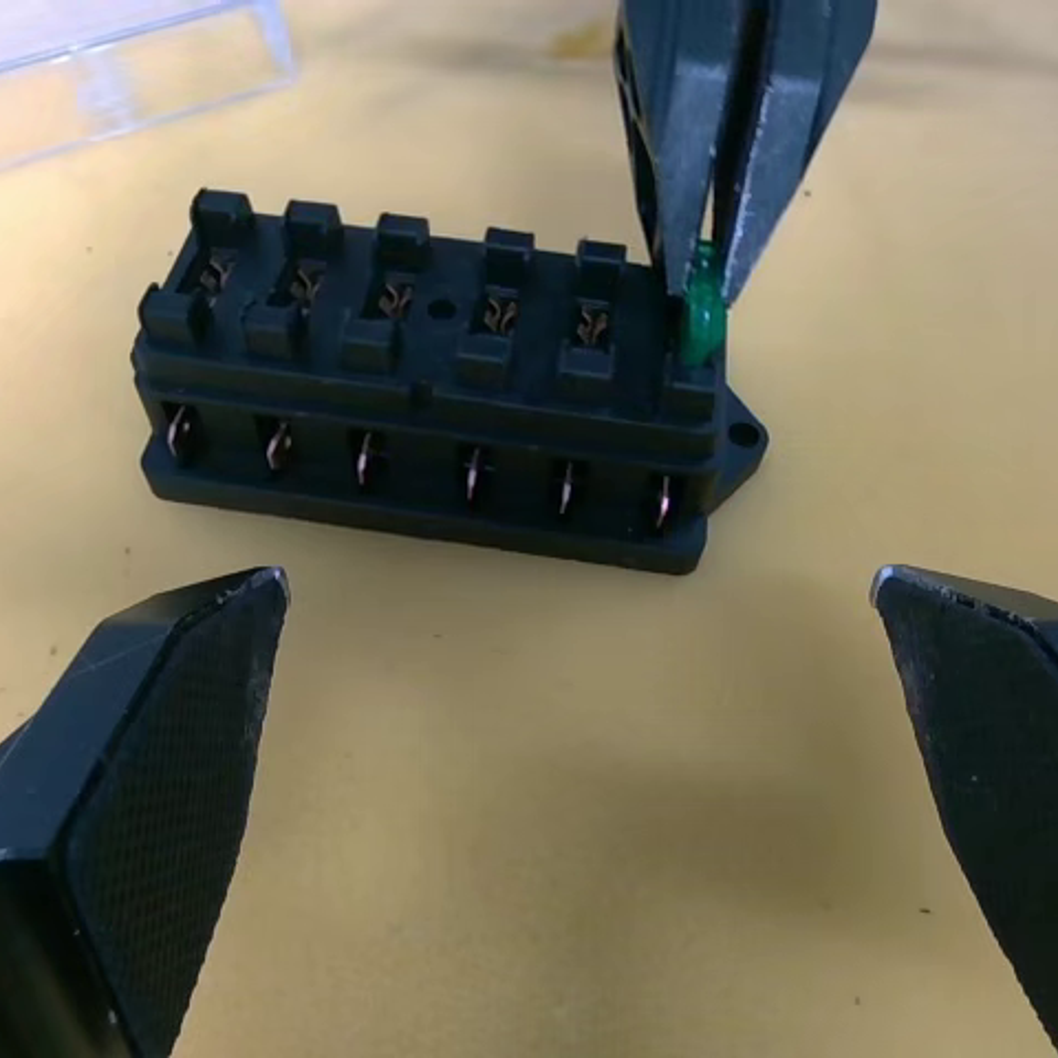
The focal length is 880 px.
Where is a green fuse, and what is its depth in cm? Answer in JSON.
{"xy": [704, 327], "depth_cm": 12.1}
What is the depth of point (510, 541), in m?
0.14
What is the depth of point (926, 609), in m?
0.09
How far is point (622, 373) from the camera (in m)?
0.13
